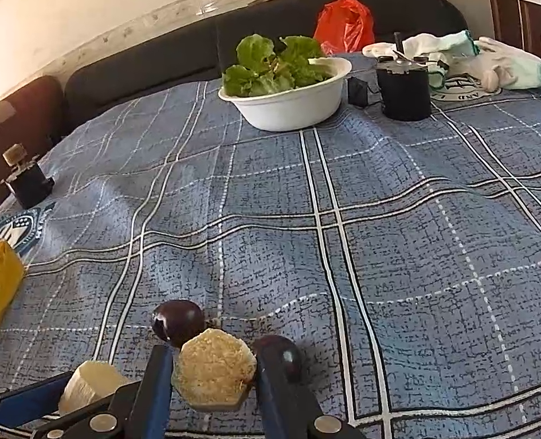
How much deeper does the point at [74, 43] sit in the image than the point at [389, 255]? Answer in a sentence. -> The point at [74, 43] is more remote from the camera than the point at [389, 255] by 130.7 centimetres.
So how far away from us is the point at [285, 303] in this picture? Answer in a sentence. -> The photo places the point at [285, 303] at a depth of 18.9 centimetres.
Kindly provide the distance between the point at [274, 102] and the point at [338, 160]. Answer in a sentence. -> The distance of the point at [274, 102] from the point at [338, 160] is about 9.2 centimetres.
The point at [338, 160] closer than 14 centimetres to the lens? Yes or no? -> no
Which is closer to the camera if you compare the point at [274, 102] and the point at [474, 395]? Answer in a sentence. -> The point at [274, 102] and the point at [474, 395] differ in depth, and the closer of them is the point at [474, 395].
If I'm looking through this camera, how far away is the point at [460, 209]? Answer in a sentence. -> In this image, the depth of the point at [460, 209] is roughly 21.2 centimetres.
